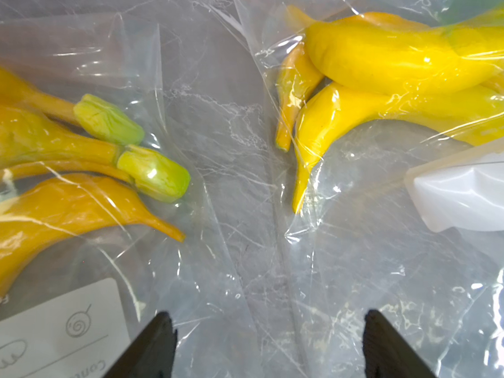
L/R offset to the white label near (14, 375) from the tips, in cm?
10.0 cm to the left
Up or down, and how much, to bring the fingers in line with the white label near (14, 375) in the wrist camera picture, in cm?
3.6 cm down
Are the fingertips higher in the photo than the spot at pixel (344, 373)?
yes
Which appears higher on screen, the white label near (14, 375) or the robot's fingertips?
the robot's fingertips
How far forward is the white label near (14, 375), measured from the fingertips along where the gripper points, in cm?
0.6 cm
